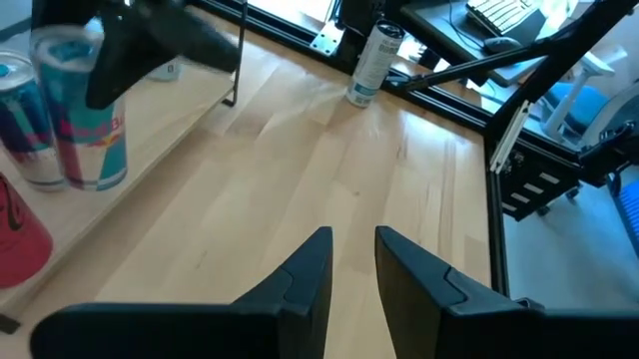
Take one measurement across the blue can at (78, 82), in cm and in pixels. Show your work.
True size ~ 14.4 cm
Edge pixels: (62, 26), (108, 187)
Size in the image = sqrt((108 - 62)**2 + (187 - 26)**2) = 167 px
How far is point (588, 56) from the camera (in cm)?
154.1
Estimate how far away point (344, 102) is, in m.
0.648
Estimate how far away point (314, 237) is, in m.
0.093
